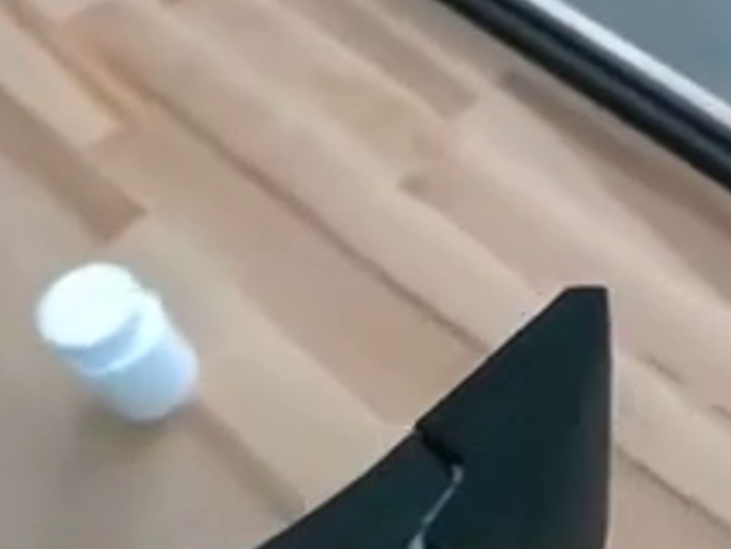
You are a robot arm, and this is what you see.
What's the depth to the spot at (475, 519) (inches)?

2.6 inches.

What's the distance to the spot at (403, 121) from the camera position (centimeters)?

57.0 centimeters.

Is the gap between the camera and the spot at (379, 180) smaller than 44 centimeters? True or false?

False.

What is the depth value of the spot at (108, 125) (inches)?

23.8 inches.

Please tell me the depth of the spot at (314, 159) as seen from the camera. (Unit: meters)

0.569 meters.

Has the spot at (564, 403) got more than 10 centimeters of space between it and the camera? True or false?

False.

